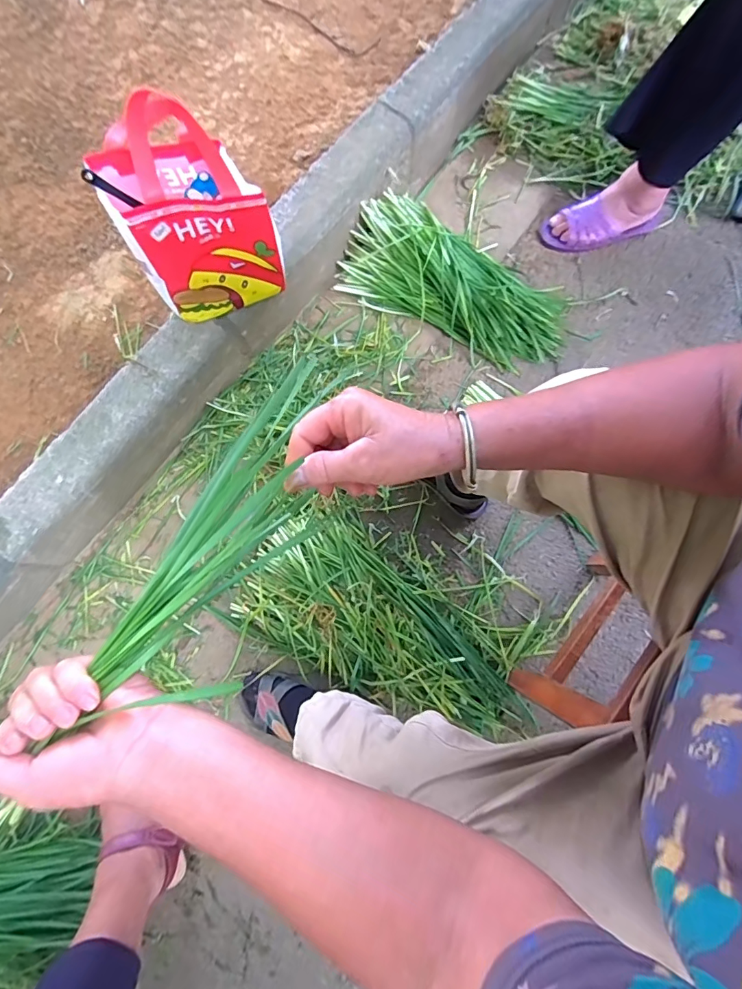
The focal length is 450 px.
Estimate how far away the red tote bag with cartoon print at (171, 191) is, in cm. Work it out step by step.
Edges: (130, 94), (264, 300)
True span ≈ 35.2 cm
Span in pixels = √((264 - 130)² + (300 - 94)²) = 246 px
Distance = focal length · true span / span in pixels = 450 · 35.2 / 246 = 64.4 cm
